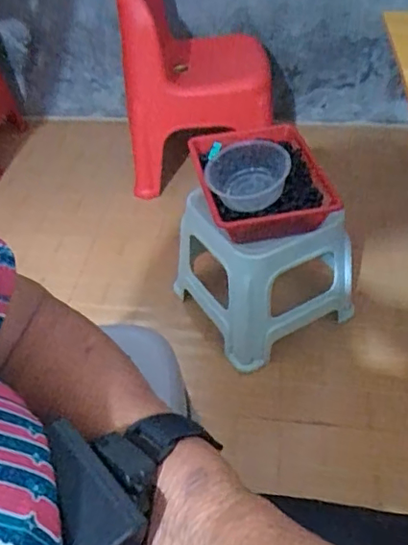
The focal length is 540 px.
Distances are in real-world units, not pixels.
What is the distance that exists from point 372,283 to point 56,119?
1029mm

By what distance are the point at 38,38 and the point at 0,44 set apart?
0.116 m

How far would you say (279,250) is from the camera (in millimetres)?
956

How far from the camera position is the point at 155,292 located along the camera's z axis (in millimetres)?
1325

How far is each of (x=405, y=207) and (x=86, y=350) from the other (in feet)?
4.768

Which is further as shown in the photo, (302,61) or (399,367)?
(302,61)

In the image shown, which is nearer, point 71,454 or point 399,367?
point 71,454

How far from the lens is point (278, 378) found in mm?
1073

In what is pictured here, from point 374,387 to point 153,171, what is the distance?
769 mm

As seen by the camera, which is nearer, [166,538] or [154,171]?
[166,538]

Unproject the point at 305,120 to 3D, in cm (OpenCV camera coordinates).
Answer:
(32.4, -48.3, 171.5)

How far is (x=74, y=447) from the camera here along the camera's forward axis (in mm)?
256

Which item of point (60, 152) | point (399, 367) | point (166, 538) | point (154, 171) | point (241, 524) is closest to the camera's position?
point (241, 524)

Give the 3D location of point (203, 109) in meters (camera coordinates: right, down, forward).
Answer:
(-0.002, -0.392, 1.299)

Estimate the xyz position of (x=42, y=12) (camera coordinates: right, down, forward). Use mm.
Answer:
(-454, -729, 1523)

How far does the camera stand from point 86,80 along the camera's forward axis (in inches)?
64.64

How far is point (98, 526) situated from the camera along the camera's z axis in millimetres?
227

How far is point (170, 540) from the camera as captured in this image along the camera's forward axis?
25.0cm

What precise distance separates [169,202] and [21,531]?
121.4 centimetres

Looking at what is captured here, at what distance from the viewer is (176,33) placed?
148.4cm

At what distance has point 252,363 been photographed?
1.067m

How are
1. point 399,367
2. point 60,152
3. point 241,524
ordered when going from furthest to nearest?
point 60,152
point 399,367
point 241,524

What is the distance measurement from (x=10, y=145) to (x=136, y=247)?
20.12 inches
